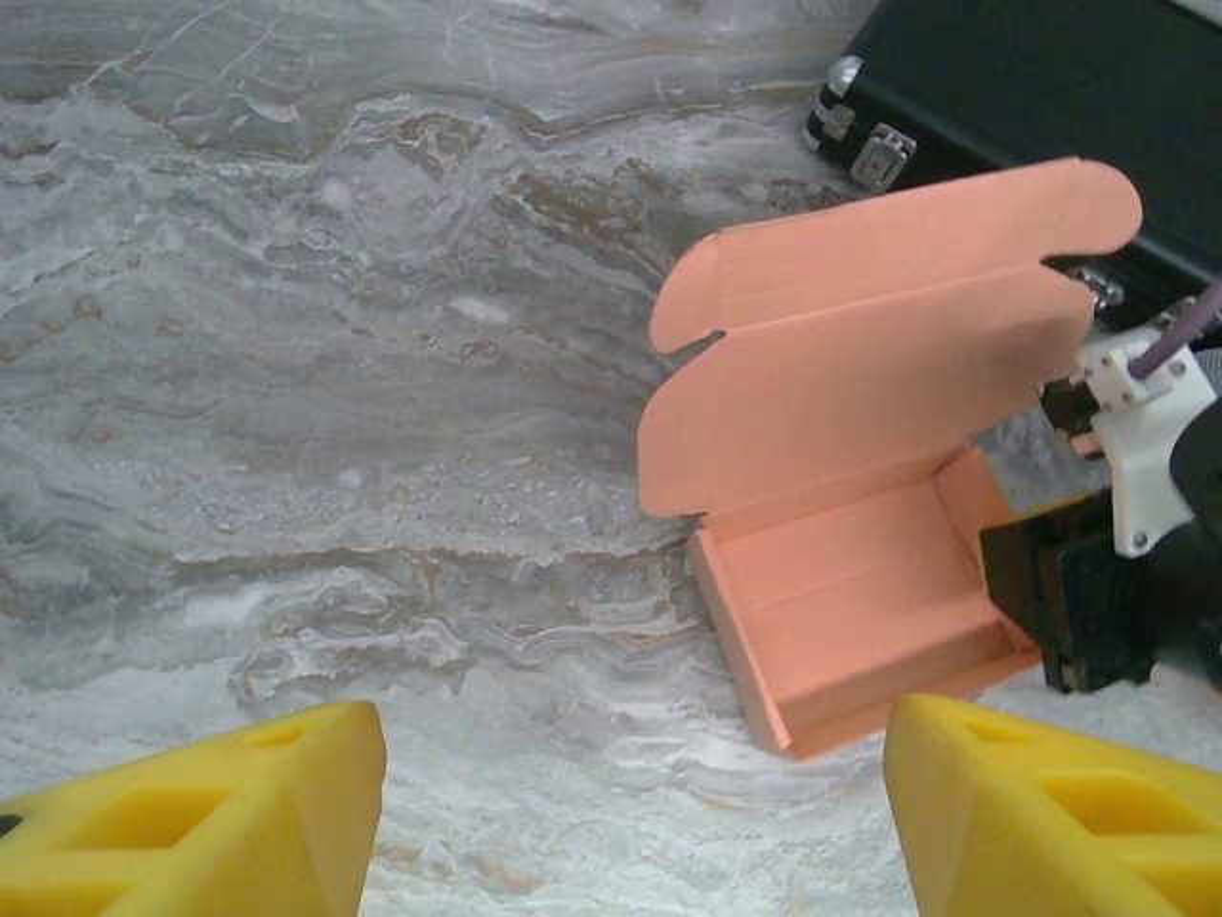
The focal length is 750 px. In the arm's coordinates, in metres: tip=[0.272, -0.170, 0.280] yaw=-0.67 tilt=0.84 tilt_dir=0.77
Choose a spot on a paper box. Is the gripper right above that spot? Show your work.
Paper box: pixel (869, 612)
Going straight down, the gripper lands at: (547, 759)
Error right in the image ≈ 0.158 m
Error up in the image ≈ 0.068 m
Image right, in the arm's axes = (cos(yaw), sin(yaw)) = (cos(-0.67), sin(-0.67)) = (0.784, -0.621)
Image up, in the arm's axes = (-sin(yaw), cos(yaw)) = (0.621, 0.784)
Move = error right × image right + error up × image up = 0.158 × (0.784, -0.621) + 0.068 × (0.621, 0.784) = (0.166, -0.045) m
Target = tip + move = (0.272, -0.170) + (0.166, -0.045) = (0.438, -0.215) m
Distance to move = √(0.166² + (-0.045)²) = 0.172 m
Lined up (within 0.02 m)? 0.172 ≥ 0.02, so no
